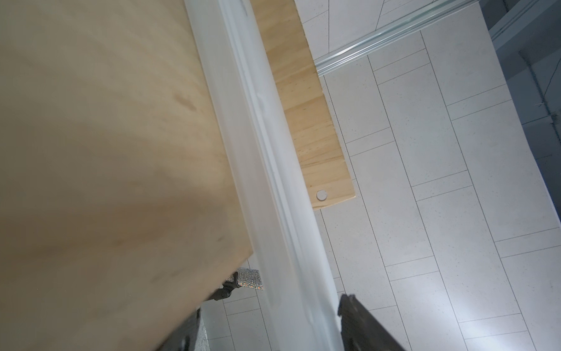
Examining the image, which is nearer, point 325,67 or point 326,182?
point 326,182

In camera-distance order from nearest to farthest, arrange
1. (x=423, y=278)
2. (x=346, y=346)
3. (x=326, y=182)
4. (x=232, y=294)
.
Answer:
(x=346, y=346), (x=326, y=182), (x=423, y=278), (x=232, y=294)

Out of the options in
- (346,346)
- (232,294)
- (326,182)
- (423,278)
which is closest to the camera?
(346,346)

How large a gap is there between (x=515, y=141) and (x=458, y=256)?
0.294m

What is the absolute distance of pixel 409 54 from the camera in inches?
23.47

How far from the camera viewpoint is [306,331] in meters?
0.082

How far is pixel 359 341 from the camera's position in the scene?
7.2cm

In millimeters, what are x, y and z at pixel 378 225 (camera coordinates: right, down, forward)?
(269, 131, 596)

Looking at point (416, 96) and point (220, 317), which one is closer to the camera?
point (416, 96)

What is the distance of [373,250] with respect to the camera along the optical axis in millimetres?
596

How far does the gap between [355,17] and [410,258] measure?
0.577 metres

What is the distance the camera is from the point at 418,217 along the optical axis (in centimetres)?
57.9

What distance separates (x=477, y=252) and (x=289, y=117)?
25.93 inches

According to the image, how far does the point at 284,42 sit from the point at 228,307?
0.726 metres

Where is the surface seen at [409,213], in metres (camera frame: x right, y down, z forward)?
(0.344, 0.096, 0.583)

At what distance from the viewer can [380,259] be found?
0.591 meters

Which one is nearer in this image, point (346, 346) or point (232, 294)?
point (346, 346)

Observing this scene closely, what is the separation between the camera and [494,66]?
1.834ft

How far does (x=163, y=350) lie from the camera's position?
62 mm

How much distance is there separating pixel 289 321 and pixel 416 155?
2.046 feet

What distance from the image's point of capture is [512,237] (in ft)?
1.772

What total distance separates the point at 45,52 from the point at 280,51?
0.152m

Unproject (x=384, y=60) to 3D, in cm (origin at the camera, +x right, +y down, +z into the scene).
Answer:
(28.3, -29.3, 60.8)
